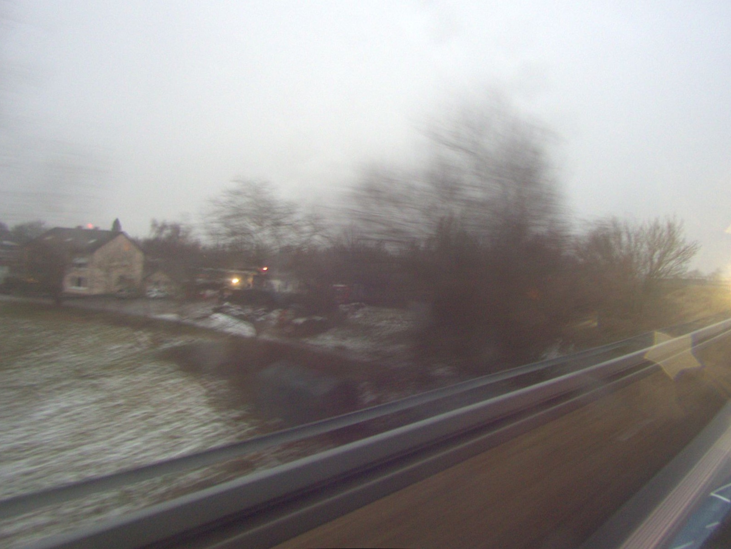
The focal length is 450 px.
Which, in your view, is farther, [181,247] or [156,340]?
[156,340]

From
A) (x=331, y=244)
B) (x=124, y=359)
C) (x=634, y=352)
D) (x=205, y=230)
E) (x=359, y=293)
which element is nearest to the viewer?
(x=331, y=244)

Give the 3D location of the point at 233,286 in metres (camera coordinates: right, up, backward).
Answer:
(-10.55, -0.88, -36.00)

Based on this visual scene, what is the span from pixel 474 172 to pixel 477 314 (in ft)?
8.53

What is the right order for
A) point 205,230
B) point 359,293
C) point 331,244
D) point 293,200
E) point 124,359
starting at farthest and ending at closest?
point 205,230 → point 124,359 → point 359,293 → point 293,200 → point 331,244

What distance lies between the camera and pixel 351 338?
9.05 m

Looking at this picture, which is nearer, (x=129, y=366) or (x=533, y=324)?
(x=533, y=324)

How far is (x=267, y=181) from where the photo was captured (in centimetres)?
3411

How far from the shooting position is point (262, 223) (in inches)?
1551

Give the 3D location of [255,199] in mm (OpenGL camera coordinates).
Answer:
(-8355, 5469, -34227)

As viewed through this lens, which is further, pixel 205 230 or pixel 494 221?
pixel 205 230

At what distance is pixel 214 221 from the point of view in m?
32.4

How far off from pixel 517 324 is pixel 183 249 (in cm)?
3235

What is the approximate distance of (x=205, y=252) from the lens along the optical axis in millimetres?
36748

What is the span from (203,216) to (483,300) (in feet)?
108

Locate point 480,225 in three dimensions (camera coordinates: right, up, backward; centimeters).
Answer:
(202, 82, -798)

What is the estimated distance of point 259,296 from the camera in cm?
3617

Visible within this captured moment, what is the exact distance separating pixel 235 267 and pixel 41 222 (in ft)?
82.1

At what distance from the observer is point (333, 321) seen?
9915 millimetres

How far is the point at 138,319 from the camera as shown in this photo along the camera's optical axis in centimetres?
4983

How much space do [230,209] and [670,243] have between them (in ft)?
92.1

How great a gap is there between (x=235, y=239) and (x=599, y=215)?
79.6 ft

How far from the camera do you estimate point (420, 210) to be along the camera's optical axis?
827 cm
